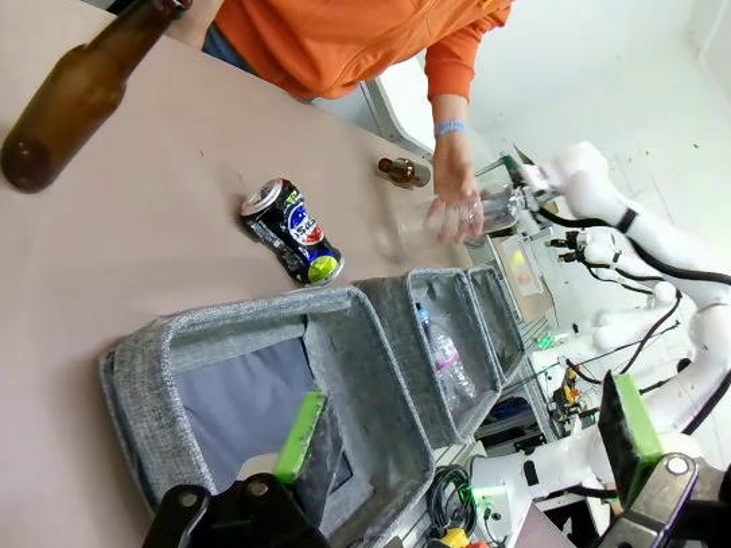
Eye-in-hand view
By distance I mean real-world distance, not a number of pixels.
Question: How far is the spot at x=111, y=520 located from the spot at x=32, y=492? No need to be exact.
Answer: Approximately 6 centimetres.

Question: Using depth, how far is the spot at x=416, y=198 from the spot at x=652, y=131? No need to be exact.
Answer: Approximately 306 centimetres.

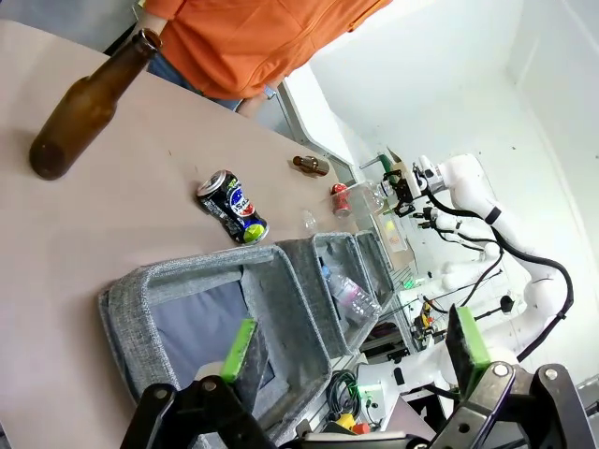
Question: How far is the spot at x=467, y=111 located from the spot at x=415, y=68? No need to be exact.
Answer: Approximately 97 centimetres.

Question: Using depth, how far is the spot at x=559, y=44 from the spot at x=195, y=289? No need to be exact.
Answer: Approximately 355 centimetres.

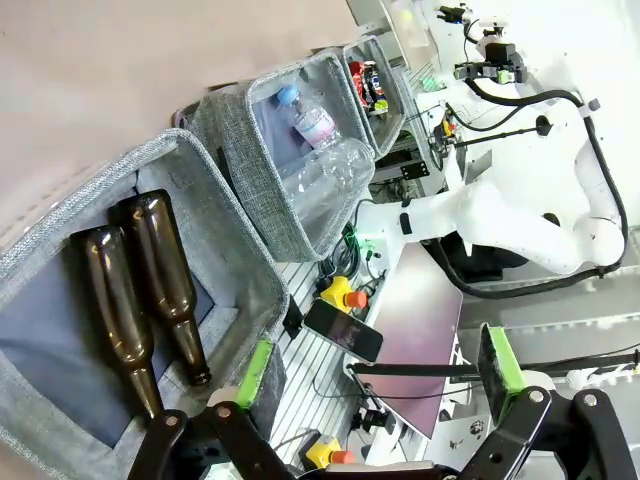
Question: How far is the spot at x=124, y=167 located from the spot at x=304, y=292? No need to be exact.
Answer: Approximately 58 centimetres.

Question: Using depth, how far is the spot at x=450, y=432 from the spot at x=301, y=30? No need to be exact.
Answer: Approximately 121 centimetres.

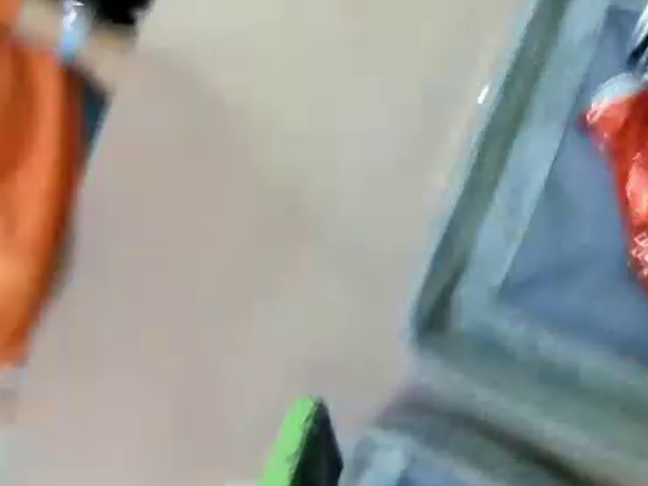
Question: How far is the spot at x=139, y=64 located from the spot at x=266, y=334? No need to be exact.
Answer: Approximately 26 centimetres.

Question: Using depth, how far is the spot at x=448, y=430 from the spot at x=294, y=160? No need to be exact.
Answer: Approximately 22 centimetres.

